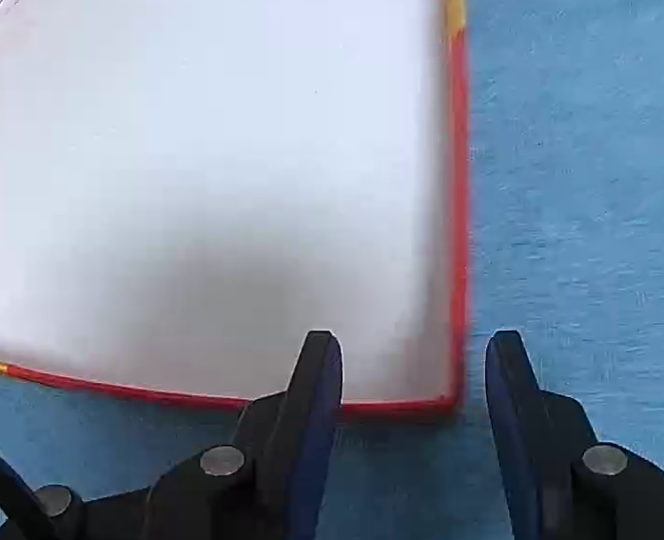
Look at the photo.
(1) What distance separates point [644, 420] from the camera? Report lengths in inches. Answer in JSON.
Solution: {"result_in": 5.8}
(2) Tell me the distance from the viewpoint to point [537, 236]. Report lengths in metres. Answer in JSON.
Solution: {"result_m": 0.176}
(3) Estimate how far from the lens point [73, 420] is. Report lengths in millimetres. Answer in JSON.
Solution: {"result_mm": 172}
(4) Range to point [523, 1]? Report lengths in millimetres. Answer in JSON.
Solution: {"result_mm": 222}
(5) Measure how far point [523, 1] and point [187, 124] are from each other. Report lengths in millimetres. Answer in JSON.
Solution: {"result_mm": 149}
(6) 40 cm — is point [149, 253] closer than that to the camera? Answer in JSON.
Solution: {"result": true}
